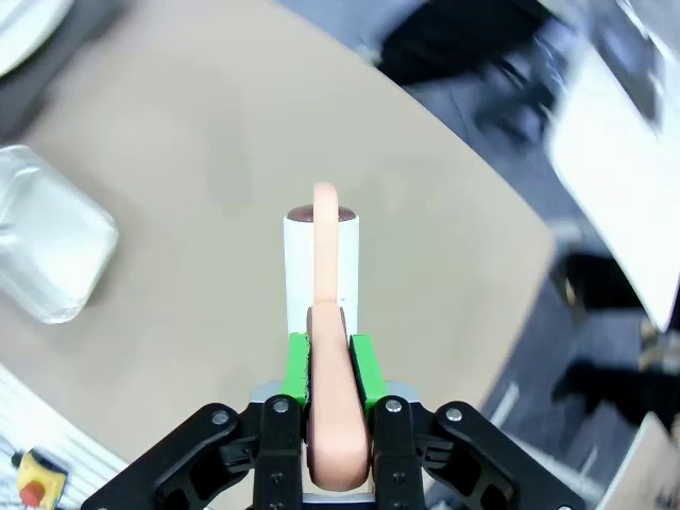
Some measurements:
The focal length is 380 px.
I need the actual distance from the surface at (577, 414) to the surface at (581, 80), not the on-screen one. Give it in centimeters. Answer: 183.8 centimeters
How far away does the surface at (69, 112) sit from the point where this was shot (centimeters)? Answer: 35.7 centimeters
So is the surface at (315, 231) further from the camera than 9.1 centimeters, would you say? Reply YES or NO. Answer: YES
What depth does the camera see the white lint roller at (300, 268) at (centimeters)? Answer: 19.8 centimeters
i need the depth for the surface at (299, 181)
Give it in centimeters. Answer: 44.2 centimeters
